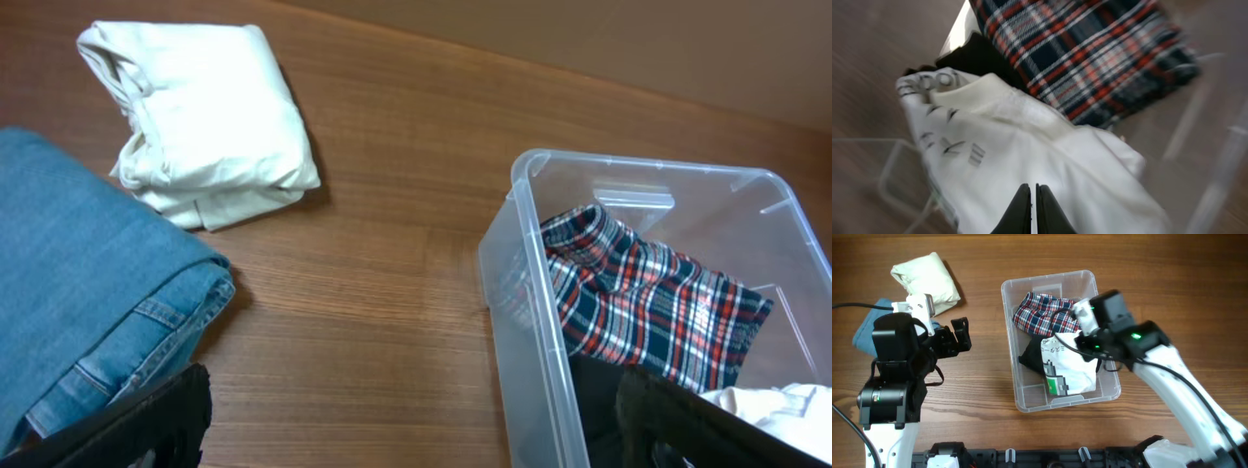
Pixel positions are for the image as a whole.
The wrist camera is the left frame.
The lateral shift required before the jaws line up with the jeans at <78, 286> is 238 millimeters to the left.
Lining the jaws up with the cream garment at <208, 123> requires a translation of 176 millimeters to the left and 1 millimeter up.
Moving straight along its axis, the tool tip reaches the level of the cream garment at <208, 123> after 286 millimeters.
Compared with the fingertips, the container at <521, 299> sits off to the side by 79 millimeters to the right.
